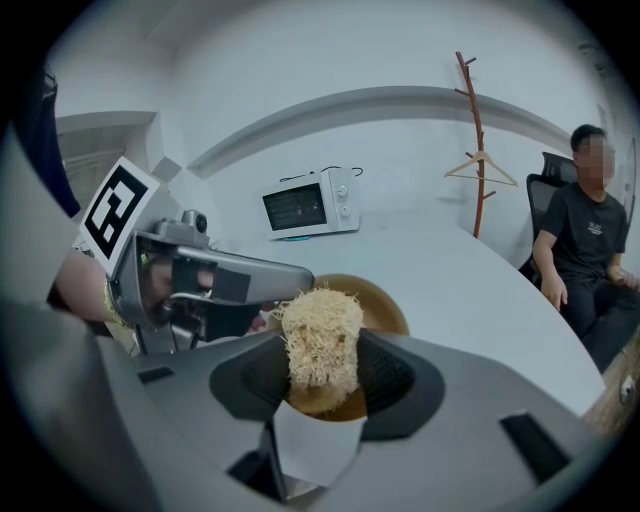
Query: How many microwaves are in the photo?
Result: One
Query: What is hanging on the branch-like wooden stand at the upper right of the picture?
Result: It is a clothes hanger.
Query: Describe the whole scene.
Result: A gripper holds a pale, shaggy, noodle-like block over a round brownish bowl on a white table, with another gripper device reaching in from the left. A white microwave stands at the back of the table, and a wooden coat stand is near the wall. A person in dark clothes sits in an office chair on the right.
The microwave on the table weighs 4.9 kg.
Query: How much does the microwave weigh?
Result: The microwave weighs 4.9 kg.
Query: What depth does the camera see the spot at <320, 335> at? Answer in millimetres. Format: JSON
Result: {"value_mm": 87}
